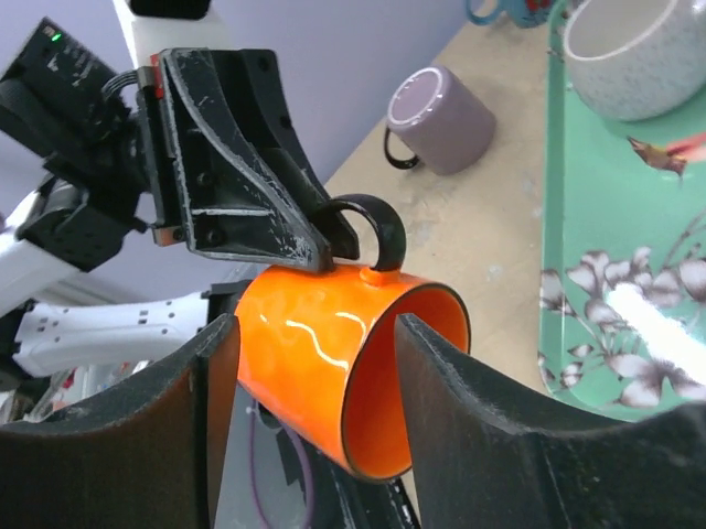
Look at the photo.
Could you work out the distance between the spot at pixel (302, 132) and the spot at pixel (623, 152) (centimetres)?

43.1

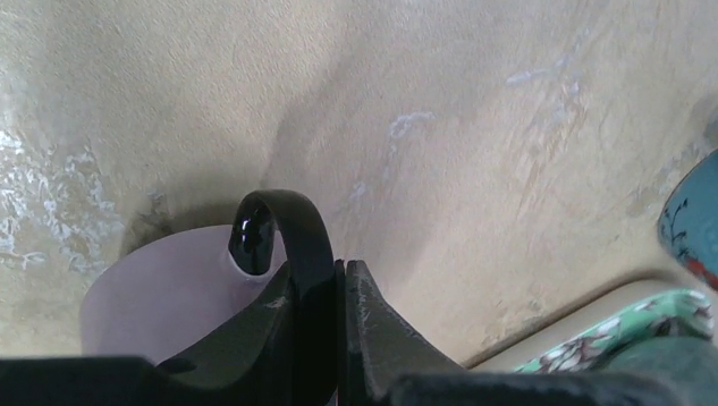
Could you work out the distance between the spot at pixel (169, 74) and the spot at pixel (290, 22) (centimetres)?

4.3

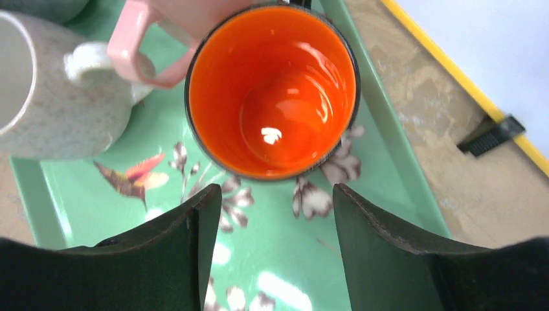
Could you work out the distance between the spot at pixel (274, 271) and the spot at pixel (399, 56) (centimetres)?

19.2

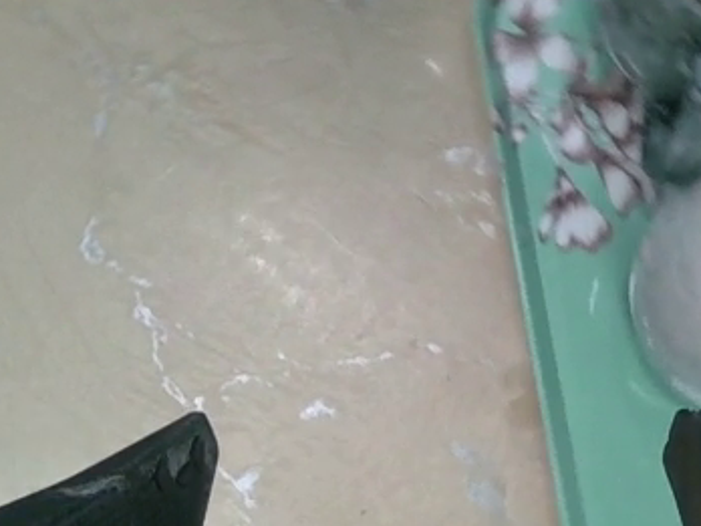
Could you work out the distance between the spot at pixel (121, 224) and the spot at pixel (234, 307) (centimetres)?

5.4

